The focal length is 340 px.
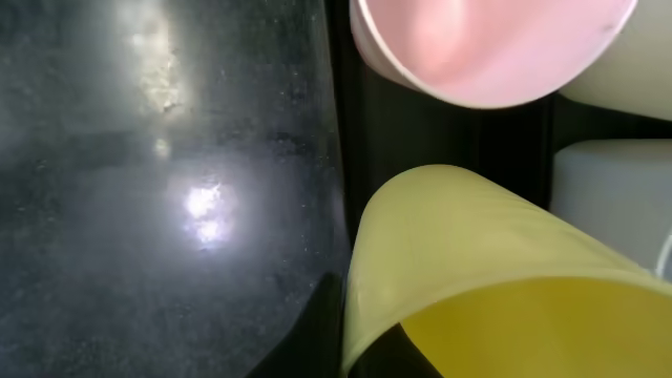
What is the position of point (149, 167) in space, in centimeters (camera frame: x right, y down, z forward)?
(-8.8, -1.1, 16.7)

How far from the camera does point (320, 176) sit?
7.05 inches

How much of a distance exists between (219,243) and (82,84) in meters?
0.098

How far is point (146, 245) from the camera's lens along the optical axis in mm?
175

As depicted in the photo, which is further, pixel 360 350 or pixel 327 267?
pixel 327 267

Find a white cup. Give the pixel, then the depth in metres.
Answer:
[621, 200], 0.136 metres

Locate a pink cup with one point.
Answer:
(483,42)

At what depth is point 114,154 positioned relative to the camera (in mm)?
163

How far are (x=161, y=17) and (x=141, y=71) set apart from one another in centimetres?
2.6

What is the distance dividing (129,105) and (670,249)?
225mm

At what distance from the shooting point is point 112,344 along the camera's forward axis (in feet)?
0.608

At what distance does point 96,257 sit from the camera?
0.569 ft

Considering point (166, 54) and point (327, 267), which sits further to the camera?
point (327, 267)

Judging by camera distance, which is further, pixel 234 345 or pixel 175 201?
pixel 234 345

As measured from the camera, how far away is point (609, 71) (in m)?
0.131

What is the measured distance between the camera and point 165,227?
0.572 ft

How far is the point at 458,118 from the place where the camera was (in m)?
0.178

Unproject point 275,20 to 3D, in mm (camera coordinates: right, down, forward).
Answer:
(-25, -80, 159)

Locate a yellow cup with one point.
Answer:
(474, 261)
